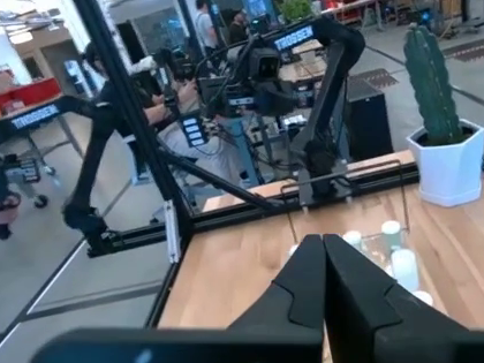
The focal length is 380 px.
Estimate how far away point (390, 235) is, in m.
0.58
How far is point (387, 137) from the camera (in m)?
2.65
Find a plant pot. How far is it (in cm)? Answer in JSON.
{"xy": [450, 163], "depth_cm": 72.5}
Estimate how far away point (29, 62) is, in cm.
448.9
